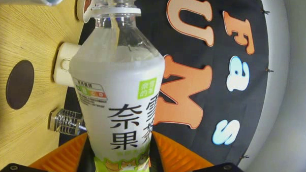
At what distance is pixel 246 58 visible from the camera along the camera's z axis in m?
0.973

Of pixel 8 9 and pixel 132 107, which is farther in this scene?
pixel 8 9

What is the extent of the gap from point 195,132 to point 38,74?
76.8 centimetres

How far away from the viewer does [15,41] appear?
0.169 metres

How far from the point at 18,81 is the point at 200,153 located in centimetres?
94.5

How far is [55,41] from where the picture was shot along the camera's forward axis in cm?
34.3

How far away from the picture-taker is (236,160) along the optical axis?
3.540ft

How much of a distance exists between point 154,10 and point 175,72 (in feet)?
1.173

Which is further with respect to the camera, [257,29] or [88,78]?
[257,29]

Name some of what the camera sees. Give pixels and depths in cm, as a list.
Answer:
- dark brown round coaster (20, 84): 21.4 cm
- white block (63, 63): 36.4 cm
- bottle (118, 93): 8.1 cm

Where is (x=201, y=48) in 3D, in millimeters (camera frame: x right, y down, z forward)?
(249, -211, 803)

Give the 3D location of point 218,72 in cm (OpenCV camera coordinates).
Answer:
(36.0, -7.3, 85.6)

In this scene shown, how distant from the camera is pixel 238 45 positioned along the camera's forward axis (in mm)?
934

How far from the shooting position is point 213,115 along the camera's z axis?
0.862 m

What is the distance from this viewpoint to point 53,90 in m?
0.418

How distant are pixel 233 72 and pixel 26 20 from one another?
997mm

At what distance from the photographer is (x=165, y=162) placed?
101mm

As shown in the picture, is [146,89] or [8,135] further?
[8,135]
